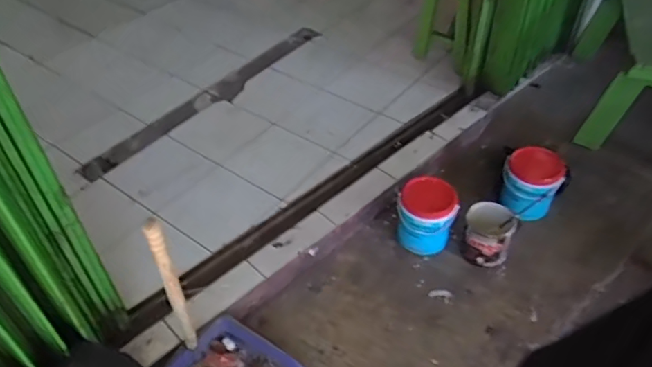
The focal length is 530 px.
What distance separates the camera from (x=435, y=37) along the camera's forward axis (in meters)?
2.301

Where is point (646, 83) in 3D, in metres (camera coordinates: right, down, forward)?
(1.033, -0.323, 1.717)

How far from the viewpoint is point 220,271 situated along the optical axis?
1603 mm

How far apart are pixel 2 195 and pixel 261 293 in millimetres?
772

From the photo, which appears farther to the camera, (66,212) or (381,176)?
(381,176)

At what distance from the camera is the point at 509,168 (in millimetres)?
1783

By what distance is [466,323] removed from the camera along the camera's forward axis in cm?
154.7

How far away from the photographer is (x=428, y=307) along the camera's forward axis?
5.250 feet

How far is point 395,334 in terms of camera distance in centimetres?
151.8

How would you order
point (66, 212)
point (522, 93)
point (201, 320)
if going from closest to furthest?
point (66, 212)
point (201, 320)
point (522, 93)

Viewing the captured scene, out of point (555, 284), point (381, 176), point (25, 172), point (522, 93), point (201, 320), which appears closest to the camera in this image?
point (25, 172)

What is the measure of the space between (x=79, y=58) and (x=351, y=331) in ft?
5.930

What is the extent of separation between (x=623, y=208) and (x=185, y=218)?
1.507 m

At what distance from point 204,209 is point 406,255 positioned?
2.289 ft

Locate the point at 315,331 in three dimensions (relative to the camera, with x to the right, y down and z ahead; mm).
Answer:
(-29, 428, 1542)

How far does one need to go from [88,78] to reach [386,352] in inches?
73.40

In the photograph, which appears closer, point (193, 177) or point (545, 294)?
point (545, 294)

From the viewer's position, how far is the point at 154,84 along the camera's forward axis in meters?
2.357

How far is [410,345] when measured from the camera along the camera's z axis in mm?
1505

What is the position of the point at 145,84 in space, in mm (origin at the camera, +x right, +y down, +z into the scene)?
(-798, -437, 2354)

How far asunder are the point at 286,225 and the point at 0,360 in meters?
0.865

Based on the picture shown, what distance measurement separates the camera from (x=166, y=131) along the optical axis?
2.131m

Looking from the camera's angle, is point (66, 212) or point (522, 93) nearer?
point (66, 212)
